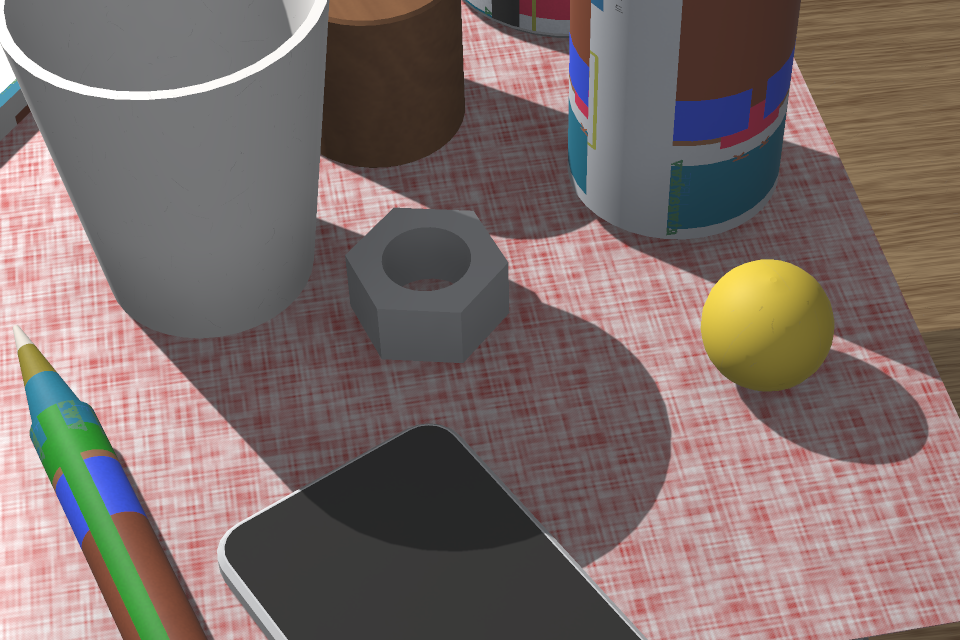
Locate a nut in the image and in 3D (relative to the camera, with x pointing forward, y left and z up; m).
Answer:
(421, 257), at (0.526, 0.016, 0.017)

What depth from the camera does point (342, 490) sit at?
0.47 metres

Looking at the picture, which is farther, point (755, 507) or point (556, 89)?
point (556, 89)

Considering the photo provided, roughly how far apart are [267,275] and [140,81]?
0.224 ft

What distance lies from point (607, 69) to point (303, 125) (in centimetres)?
8.3

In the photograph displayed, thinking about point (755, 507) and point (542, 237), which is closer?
point (755, 507)

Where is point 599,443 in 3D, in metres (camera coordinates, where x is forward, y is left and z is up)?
(0.491, -0.031, -0.032)

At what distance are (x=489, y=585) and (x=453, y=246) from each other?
10.8 cm

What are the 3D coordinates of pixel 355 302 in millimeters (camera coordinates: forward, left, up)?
(519, 34, 5)

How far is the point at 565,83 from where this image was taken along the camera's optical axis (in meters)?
0.59

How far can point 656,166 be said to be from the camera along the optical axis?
1.685ft

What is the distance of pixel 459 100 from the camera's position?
1.862 ft

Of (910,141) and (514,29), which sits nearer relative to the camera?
(514,29)

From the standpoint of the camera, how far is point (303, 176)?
493mm

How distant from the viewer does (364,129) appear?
0.55 metres

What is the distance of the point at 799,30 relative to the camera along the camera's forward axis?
173.7cm

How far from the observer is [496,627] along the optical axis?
444 millimetres

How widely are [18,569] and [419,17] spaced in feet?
0.61
